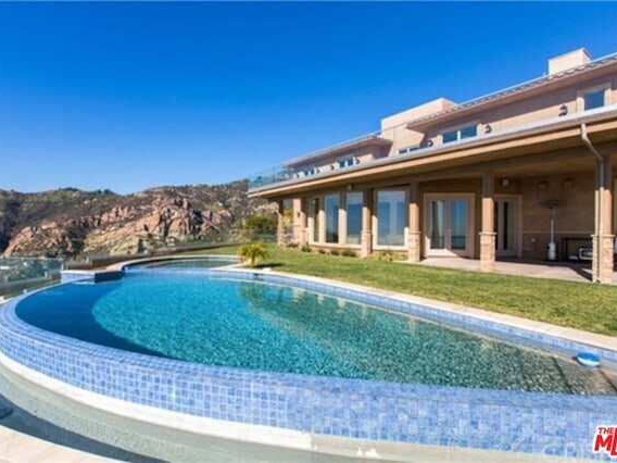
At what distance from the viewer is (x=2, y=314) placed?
6.15 metres

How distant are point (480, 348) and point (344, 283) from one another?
505 cm

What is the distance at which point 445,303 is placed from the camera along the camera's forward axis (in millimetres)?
7793

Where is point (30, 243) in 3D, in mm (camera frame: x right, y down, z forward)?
(-34144, 1535, 39270)

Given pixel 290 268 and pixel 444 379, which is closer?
pixel 444 379

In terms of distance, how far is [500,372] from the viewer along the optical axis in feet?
16.2

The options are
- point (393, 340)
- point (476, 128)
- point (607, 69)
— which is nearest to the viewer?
point (393, 340)

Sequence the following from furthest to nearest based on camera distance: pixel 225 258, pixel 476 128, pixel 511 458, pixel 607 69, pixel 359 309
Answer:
1. pixel 225 258
2. pixel 476 128
3. pixel 607 69
4. pixel 359 309
5. pixel 511 458

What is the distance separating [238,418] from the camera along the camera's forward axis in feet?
11.6

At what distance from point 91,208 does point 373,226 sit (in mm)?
48784

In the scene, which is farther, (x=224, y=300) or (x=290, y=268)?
(x=290, y=268)

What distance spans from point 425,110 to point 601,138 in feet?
38.0

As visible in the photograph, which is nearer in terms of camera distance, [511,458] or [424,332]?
[511,458]

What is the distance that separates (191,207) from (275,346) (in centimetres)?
4736

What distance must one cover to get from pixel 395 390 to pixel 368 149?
19341mm

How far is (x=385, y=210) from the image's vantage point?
17.9 m

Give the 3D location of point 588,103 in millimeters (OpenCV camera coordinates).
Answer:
(10895, -4980, 13197)

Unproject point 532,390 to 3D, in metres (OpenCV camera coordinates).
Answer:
(2.88, 2.05, 4.33)

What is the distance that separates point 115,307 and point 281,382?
755 centimetres

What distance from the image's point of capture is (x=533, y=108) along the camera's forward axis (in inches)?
577

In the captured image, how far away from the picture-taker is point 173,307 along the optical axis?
903 centimetres

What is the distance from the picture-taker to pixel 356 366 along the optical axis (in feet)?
16.9

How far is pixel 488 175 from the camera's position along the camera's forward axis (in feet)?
42.1
